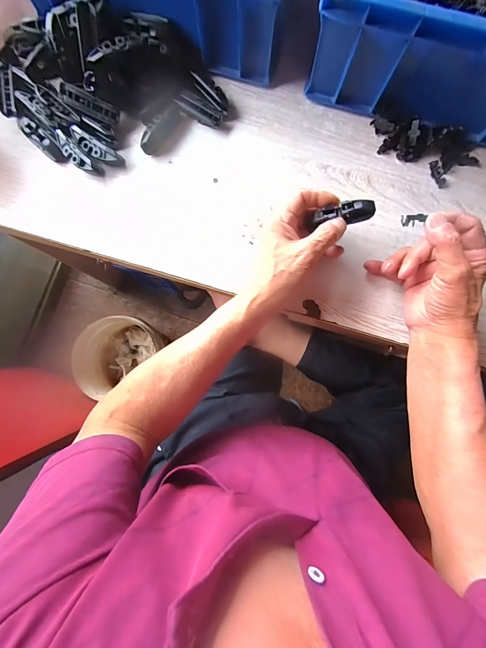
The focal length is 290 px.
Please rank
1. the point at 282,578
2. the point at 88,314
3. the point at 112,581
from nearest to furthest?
the point at 112,581 < the point at 282,578 < the point at 88,314

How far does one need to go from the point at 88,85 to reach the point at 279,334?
0.442m

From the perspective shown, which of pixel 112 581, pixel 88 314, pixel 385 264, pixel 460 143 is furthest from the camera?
pixel 88 314

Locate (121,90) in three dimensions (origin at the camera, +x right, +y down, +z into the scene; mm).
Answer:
(-152, -291, 360)

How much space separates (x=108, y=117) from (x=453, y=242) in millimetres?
422

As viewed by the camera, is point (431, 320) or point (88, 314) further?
point (88, 314)

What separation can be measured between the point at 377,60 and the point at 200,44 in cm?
21.2

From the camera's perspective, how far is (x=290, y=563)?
0.217 meters

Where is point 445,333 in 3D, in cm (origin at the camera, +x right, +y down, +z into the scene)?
(20.4, 0.9, 29.1)

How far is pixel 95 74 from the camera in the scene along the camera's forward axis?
0.342 meters

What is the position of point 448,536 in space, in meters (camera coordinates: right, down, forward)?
(0.194, 0.201, 0.273)

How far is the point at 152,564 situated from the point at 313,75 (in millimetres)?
518

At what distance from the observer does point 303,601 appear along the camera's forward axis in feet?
0.616

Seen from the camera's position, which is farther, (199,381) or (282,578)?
(199,381)

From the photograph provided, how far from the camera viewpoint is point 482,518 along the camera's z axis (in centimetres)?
25.8

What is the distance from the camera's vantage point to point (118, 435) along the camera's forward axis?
28.9 centimetres

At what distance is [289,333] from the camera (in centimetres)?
54.1

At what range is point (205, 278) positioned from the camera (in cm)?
39.0

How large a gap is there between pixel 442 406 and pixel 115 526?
316 mm

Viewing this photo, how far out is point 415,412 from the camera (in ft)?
1.059

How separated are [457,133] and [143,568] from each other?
1.839 ft

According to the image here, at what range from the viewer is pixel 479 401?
0.275 m

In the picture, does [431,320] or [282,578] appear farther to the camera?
[431,320]
